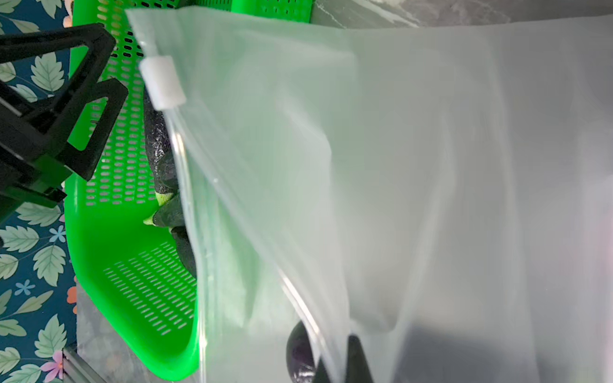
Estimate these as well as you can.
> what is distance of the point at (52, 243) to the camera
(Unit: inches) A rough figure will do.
28 inches
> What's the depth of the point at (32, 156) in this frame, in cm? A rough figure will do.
18 centimetres
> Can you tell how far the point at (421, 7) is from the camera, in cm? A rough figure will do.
21 centimetres
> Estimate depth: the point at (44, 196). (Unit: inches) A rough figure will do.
8 inches
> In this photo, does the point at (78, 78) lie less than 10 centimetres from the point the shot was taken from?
no
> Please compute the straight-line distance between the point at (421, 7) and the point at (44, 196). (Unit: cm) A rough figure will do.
26 centimetres
